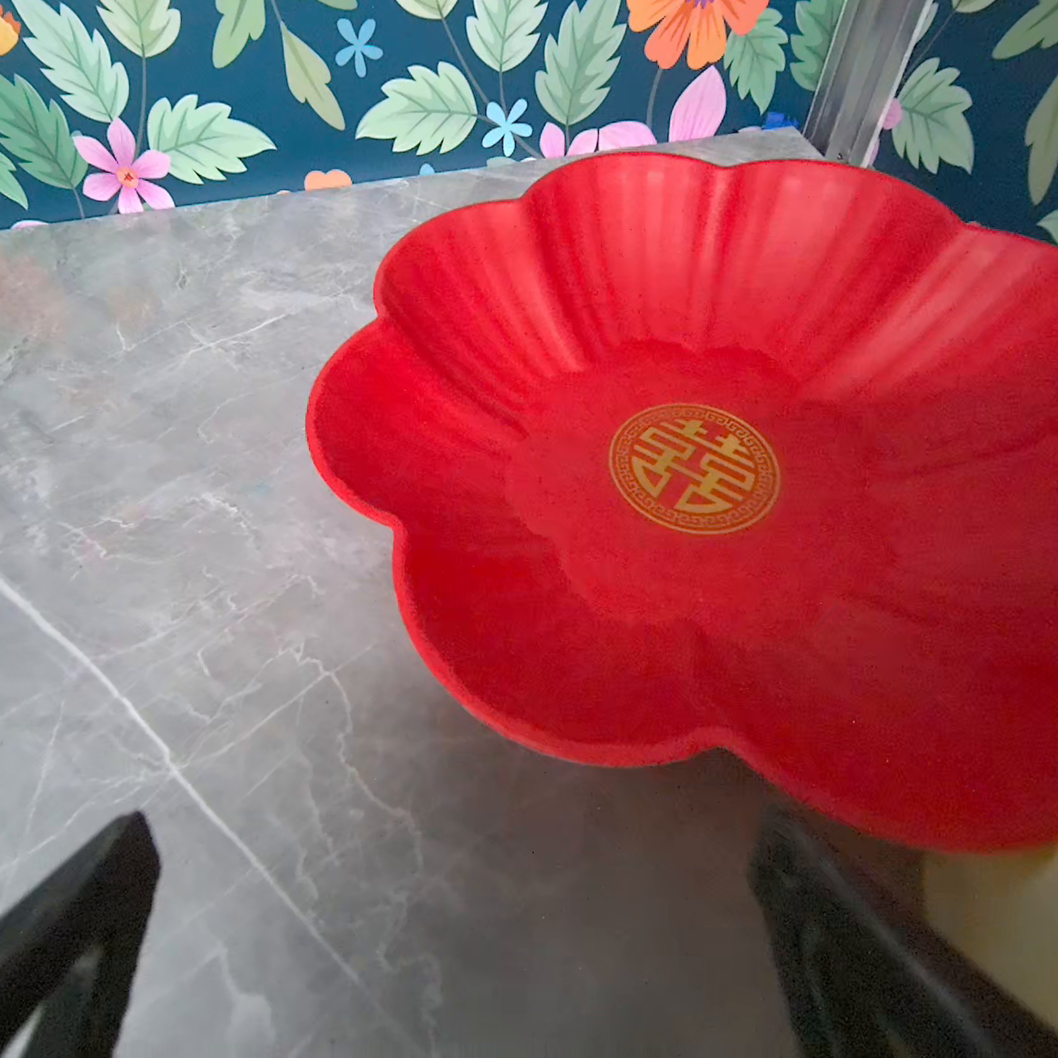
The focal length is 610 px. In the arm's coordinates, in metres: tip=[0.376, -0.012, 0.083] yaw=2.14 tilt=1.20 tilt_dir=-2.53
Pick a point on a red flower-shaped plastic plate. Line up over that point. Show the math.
Red flower-shaped plastic plate: pixel (672, 250)
Going straight down, the gripper lands at: (471, 926)
Gap right in the picture: about 0.093 m
Gap up in the picture: about 0.218 m
Picture right, in the arm's axes = (cos(yaw), sin(yaw)) = (cos(2.14), sin(2.14)) = (-0.539, 0.842)
Picture up, in the arm's axes = (-sin(yaw), cos(yaw)) = (-0.842, -0.539)
Move = gap right * picture right + gap up * picture up = 0.093 * (-0.539, 0.842) + 0.218 * (-0.842, -0.539) = (-0.234, -0.039) m
Target = tip + move = (0.376, -0.012) + (-0.234, -0.039) = (0.142, -0.051) m
Length of the move = sqrt((-0.234)^2 + (-0.039)^2) = 0.237 m
Already lined up (within 0.02 m)? 0.237 >= 0.02, so no
